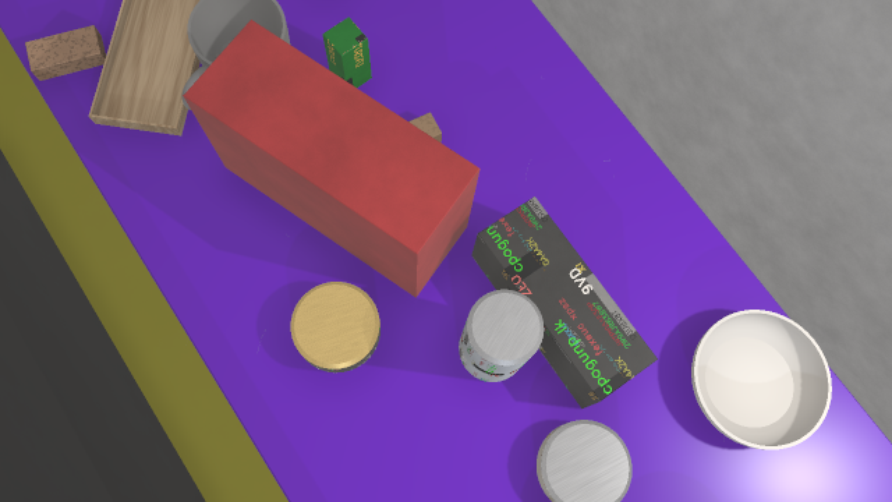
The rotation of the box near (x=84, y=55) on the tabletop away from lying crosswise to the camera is 18°.
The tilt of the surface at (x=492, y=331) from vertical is 90°.
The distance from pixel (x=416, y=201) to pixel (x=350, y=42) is 8.8 inches.
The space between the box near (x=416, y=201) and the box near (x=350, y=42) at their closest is 2.0 inches.
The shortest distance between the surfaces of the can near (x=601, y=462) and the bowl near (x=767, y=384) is 3.3 inches.
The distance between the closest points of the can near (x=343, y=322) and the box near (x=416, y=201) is 1.1 inches.
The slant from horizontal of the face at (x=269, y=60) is 0°.
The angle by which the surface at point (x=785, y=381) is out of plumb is 89°.
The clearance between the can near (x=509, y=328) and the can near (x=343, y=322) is 3.1 inches.
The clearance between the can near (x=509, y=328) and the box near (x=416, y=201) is 2.3 inches.
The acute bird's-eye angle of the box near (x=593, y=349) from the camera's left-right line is 55°.
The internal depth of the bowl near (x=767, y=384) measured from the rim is 1.2 inches.
